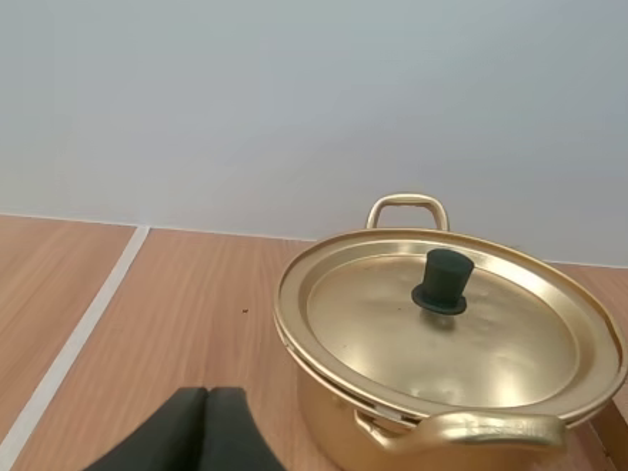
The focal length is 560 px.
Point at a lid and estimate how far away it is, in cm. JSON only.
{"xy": [426, 323], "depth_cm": 26.5}
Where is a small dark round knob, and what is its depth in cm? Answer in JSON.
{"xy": [448, 267], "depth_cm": 26.6}
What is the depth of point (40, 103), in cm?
45.8
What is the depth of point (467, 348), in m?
0.25
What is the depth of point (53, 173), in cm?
49.0
